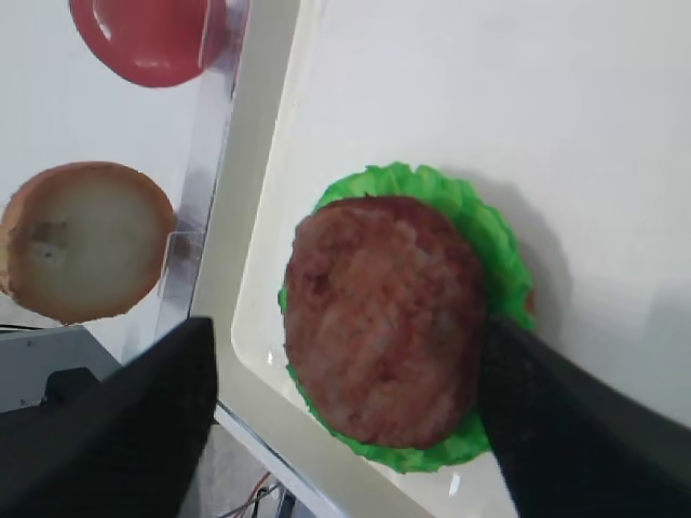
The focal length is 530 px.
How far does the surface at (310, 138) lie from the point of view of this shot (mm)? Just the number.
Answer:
271
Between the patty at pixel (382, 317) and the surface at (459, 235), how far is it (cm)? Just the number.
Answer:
3.8
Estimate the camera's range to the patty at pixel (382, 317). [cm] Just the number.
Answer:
16.5
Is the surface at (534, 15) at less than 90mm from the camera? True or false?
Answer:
false
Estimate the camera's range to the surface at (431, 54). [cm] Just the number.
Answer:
21.9
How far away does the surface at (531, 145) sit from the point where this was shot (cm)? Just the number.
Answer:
19.2
